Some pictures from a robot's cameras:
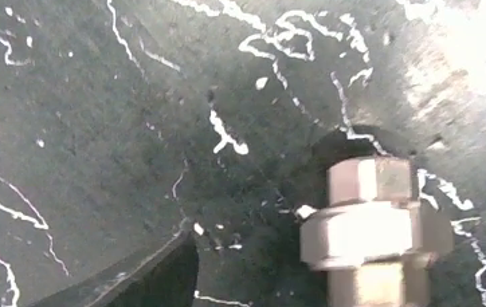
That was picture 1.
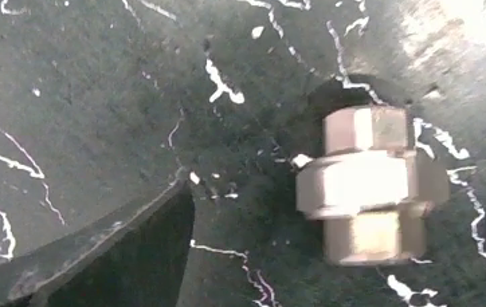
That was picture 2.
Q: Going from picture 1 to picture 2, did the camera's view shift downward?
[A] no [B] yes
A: [B]
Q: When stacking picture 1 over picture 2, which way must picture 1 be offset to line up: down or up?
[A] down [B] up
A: [B]
